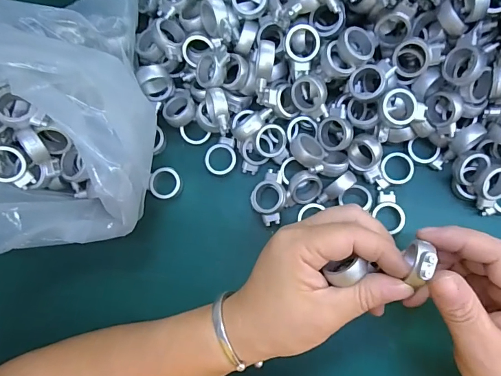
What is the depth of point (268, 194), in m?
0.296
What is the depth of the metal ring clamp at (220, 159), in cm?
31.9
